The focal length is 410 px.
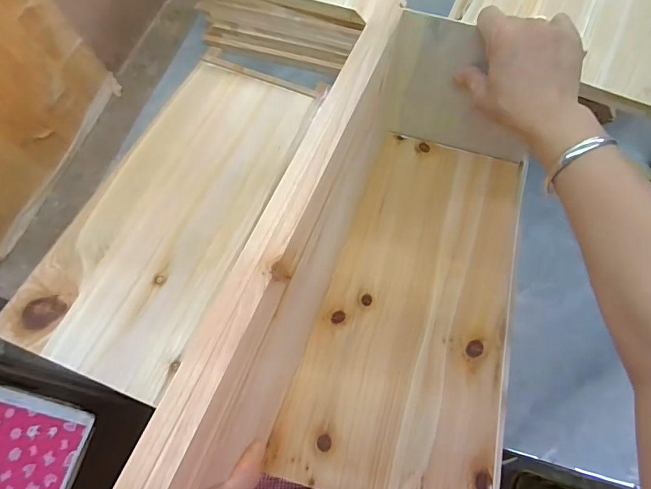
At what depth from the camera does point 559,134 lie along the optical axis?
0.31 m

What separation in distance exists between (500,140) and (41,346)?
0.58 meters

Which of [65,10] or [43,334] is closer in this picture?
[43,334]

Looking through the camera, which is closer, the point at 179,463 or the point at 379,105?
the point at 179,463

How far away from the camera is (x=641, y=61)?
41.5cm

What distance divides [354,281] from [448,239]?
0.405 ft

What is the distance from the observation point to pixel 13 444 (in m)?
0.72

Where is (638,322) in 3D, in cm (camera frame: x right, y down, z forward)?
(20.1, 5.0, 24.1)

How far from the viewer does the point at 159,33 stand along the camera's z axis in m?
0.67

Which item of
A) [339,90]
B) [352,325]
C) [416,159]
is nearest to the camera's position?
[339,90]

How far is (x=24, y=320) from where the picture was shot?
49.0 centimetres

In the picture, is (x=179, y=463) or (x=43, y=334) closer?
(x=179, y=463)

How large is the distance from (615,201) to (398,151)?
0.976ft

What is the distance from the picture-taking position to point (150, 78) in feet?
2.11

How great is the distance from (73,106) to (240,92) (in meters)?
0.22

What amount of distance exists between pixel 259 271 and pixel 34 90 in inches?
17.68

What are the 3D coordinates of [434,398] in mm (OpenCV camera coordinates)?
(117, 161, 421)

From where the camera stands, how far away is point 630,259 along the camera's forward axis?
252 millimetres

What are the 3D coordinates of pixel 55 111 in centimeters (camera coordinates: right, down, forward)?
(-33.7, -16.9, 56.3)

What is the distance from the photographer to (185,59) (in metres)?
0.63

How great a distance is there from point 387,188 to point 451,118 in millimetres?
118

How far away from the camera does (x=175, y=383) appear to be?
0.23m

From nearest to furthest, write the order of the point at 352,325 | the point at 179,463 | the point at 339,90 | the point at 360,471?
the point at 179,463, the point at 339,90, the point at 360,471, the point at 352,325
